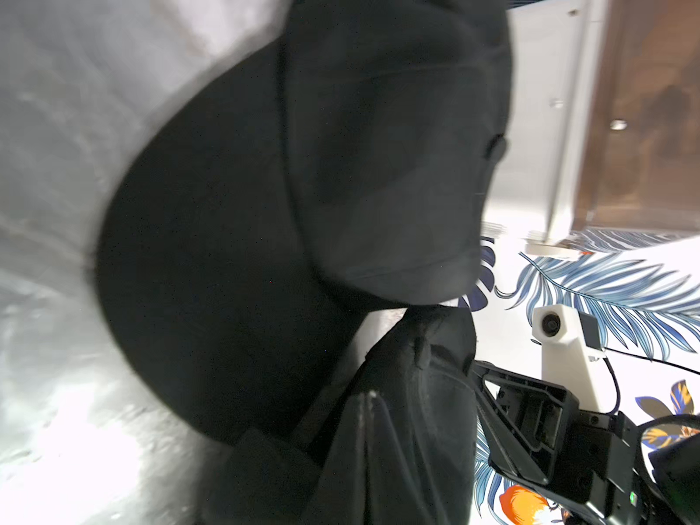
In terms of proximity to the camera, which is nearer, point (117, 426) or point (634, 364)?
point (117, 426)

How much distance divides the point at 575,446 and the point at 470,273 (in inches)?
8.13

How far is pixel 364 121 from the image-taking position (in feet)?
0.377

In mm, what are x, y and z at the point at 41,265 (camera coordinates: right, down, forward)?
(-85, 1, 86)

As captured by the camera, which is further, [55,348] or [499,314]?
[499,314]

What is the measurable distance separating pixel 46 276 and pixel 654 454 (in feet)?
1.451

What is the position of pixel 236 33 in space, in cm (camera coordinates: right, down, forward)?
(-4.5, -8.6, 11.6)

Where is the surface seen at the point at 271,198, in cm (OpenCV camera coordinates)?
(-3.3, -2.6, 12.7)

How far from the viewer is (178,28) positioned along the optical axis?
0.329ft

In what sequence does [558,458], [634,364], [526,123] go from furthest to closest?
[634,364] > [558,458] > [526,123]

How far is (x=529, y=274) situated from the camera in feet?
1.943

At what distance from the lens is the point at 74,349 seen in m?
0.096

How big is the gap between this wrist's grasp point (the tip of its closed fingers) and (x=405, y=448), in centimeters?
6.5

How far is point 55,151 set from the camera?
0.083 meters

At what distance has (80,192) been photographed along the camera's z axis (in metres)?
0.089

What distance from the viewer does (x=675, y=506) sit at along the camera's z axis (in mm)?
230

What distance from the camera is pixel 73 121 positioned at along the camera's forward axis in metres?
0.085

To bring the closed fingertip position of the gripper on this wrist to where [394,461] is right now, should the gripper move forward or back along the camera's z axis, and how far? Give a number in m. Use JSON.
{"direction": "back", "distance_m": 0.028}

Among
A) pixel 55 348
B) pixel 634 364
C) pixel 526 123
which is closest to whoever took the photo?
pixel 55 348

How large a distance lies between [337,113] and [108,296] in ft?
0.325

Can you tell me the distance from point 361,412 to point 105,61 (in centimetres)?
12.1

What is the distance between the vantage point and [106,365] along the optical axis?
10.4 cm

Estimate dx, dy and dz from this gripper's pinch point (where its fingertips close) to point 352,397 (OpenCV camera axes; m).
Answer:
(-0.005, -0.005, 0.000)

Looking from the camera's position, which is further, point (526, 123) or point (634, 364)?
point (634, 364)

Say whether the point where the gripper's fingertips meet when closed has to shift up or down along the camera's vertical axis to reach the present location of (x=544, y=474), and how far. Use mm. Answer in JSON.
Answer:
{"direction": "down", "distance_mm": 116}

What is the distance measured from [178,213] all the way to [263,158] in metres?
0.038

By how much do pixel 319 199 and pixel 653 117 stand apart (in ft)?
0.765
